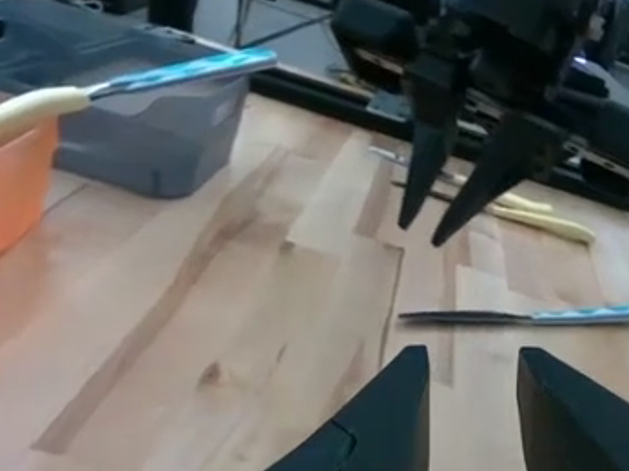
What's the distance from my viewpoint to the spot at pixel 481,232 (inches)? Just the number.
21.2
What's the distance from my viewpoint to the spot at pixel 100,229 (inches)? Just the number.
16.0
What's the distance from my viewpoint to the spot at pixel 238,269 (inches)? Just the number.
15.6
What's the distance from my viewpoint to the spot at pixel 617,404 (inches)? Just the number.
2.9
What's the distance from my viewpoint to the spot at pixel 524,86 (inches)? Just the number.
11.3
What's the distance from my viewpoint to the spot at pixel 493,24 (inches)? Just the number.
10.1
